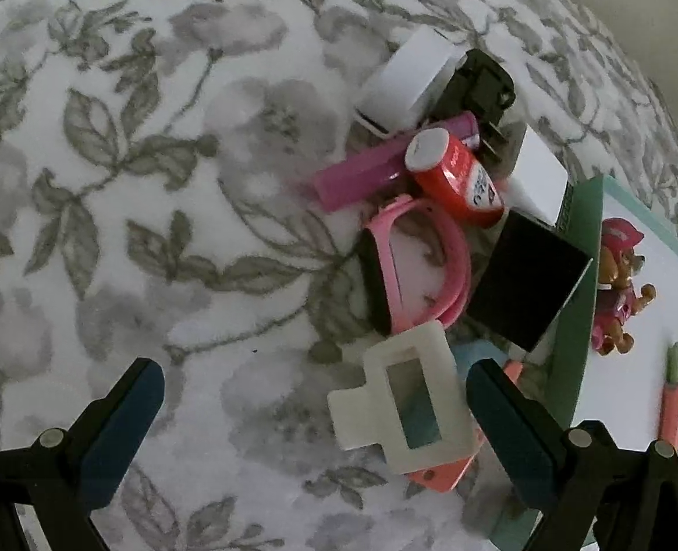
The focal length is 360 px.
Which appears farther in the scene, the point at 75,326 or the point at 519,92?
the point at 519,92

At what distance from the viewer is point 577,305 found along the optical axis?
16.1cm

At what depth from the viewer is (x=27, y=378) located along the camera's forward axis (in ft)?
0.36

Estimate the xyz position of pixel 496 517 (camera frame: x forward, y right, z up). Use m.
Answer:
(0.155, 0.092, -0.138)

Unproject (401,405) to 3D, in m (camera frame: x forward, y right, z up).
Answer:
(0.123, 0.023, -0.047)

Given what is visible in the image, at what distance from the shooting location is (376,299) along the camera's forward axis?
5.95 inches

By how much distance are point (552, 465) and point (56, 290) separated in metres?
0.18

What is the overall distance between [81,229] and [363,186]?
123 millimetres

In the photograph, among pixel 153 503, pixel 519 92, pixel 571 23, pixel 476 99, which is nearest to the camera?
pixel 153 503

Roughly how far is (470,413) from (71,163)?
0.19 meters

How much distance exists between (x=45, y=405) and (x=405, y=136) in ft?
0.65

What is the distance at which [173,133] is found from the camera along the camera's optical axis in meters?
0.14

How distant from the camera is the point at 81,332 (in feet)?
0.39

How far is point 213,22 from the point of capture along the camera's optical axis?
14.7 cm

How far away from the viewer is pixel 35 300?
11.5 cm

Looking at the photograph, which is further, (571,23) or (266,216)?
(571,23)

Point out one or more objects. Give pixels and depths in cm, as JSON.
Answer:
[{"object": "black box", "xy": [525, 279], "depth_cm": 13.0}, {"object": "purple bar", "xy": [362, 174], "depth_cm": 14.0}, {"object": "pink watch", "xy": [408, 261], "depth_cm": 15.7}, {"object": "red roll", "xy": [453, 180], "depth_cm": 12.6}, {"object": "white clip case", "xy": [408, 401], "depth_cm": 12.4}]

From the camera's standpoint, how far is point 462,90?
0.15m
